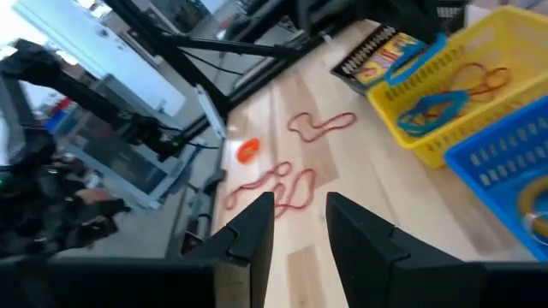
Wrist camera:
<question>depth of point 437,217</question>
<answer>About 0.248 meters.</answer>
<question>Distance between point 437,217 and point 413,251 please</question>
<answer>About 0.223 meters.</answer>
<question>Relative to the camera, is point 413,251 farther off than point 337,185?</question>
<answer>Nope.</answer>
<question>Point 469,210 — depth?</question>
<answer>About 0.236 meters.</answer>
<question>What's the distance to point 364,14 from the camera position?</question>
<answer>About 0.277 meters.</answer>
<question>Depth of point 251,268 from the viewer?</question>
<answer>About 0.060 meters.</answer>
